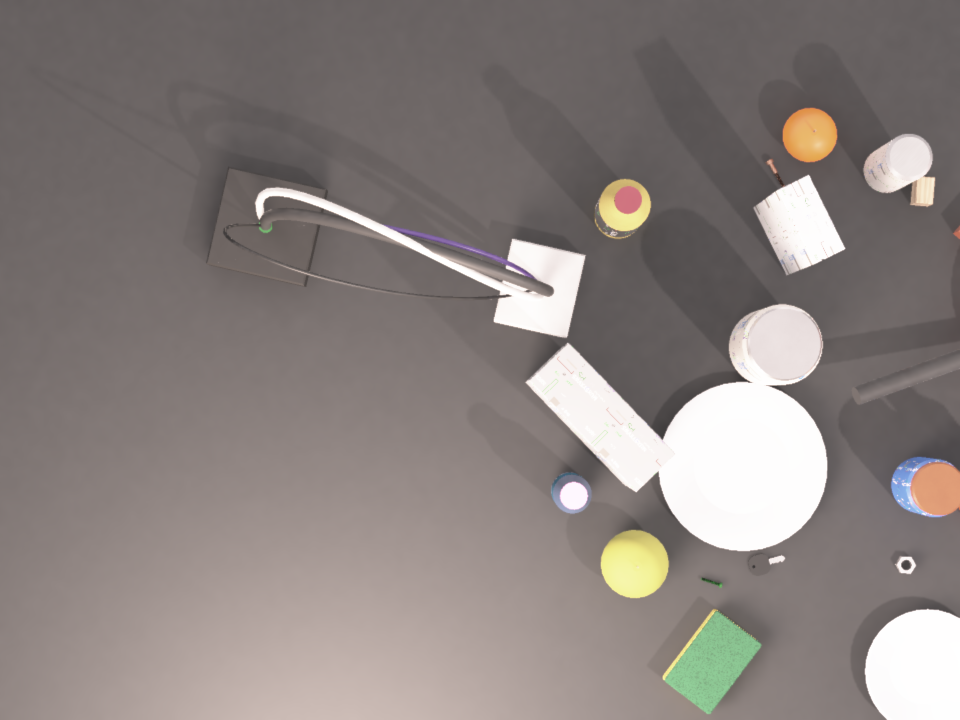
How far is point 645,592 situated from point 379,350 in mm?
424

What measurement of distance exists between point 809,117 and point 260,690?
0.93m

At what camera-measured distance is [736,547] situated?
2.26 metres

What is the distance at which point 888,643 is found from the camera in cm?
226.7

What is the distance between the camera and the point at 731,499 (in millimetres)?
2279

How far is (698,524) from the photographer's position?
2.27 meters

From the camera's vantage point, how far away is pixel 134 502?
2286mm

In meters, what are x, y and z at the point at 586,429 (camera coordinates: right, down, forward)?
(0.115, 0.075, 2.077)

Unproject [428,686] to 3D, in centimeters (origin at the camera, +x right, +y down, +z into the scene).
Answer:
(-6.1, 38.7, 228.0)

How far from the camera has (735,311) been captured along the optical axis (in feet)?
7.50

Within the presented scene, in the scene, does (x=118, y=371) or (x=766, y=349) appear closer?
(x=766, y=349)

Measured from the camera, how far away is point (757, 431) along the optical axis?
2280 mm

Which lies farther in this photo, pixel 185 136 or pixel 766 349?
pixel 185 136

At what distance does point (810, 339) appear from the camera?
214.0cm

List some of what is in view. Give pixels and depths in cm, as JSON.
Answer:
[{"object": "bottle", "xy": [571, 492], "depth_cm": 216.1}, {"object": "sponge", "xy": [711, 661], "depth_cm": 225.3}]

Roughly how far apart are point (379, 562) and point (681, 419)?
0.40 meters

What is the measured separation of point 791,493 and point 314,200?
662 mm

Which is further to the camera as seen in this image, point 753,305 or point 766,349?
point 753,305
